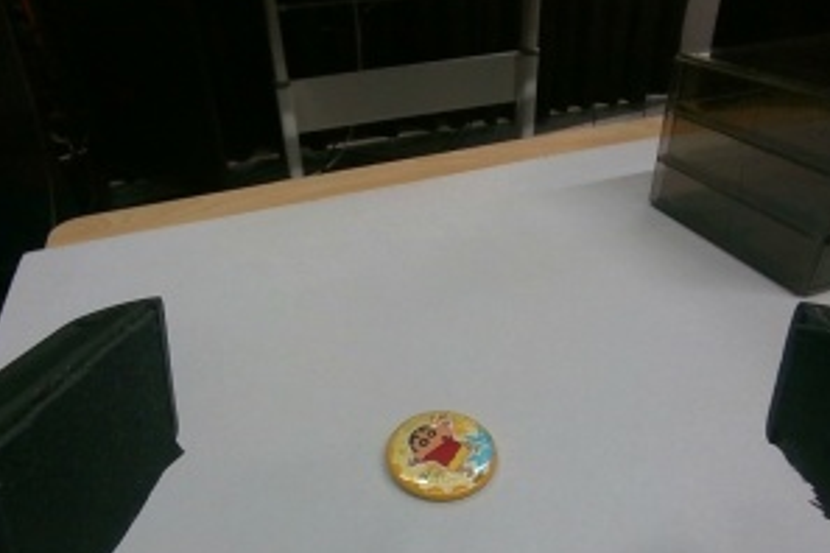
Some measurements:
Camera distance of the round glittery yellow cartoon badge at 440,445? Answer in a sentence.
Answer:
Measured from the camera, the round glittery yellow cartoon badge at 440,445 is 24.5 centimeters away.
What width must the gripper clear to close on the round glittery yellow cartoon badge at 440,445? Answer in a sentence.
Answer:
The round glittery yellow cartoon badge at 440,445 is approximately 4.3 centimeters in width.
